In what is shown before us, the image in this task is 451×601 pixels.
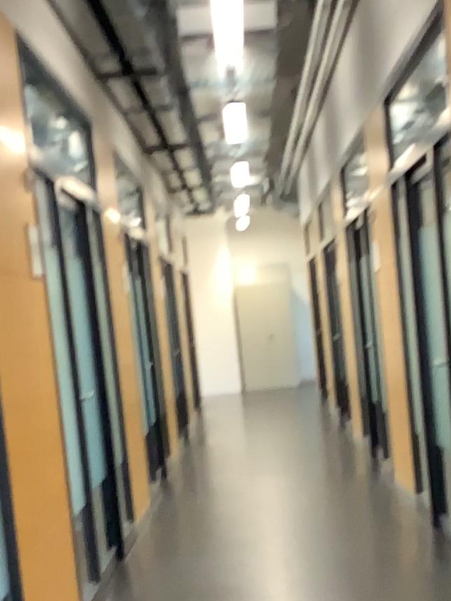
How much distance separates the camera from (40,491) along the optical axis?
13.4 feet

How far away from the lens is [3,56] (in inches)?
177

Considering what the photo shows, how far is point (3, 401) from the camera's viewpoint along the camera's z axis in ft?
12.6

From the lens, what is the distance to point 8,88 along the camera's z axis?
4.48 meters
